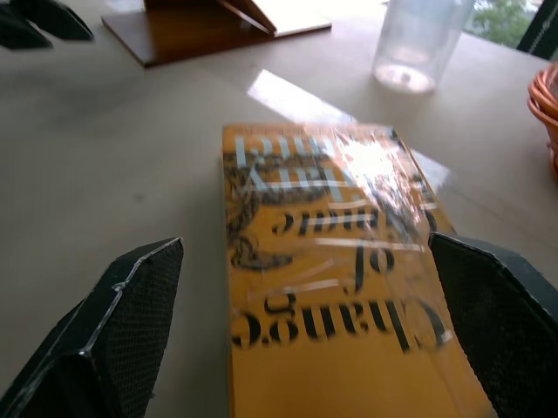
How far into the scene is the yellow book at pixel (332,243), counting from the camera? approx. 17.8 centimeters
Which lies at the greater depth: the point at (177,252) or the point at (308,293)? the point at (308,293)
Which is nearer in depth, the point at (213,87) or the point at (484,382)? the point at (484,382)
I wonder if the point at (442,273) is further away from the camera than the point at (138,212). no
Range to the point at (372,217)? approx. 19.4 centimeters
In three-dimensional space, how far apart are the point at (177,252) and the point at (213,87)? approx. 27.2 centimeters
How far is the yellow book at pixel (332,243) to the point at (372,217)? approx. 3.3 centimeters
